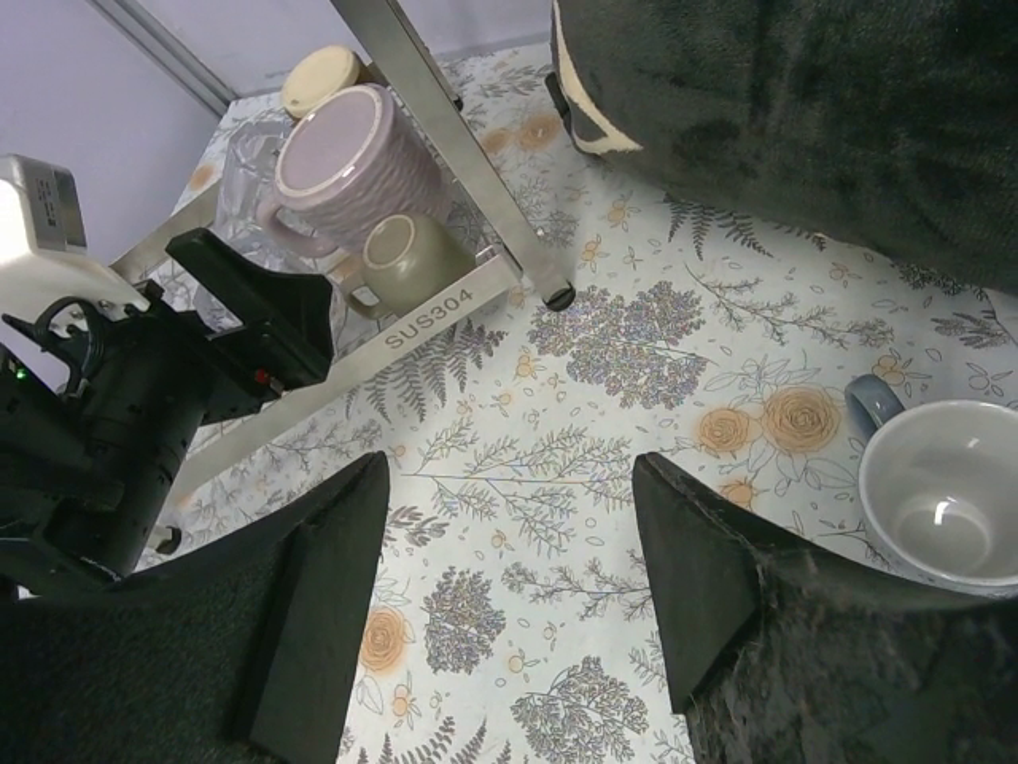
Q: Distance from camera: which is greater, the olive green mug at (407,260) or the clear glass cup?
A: The clear glass cup
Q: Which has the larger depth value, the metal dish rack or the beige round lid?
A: The beige round lid
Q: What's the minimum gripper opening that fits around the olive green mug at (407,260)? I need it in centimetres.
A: 5.7 cm
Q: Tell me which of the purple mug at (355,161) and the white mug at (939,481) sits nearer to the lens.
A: The white mug
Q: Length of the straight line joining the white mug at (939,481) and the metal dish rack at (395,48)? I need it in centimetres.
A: 32.4 cm
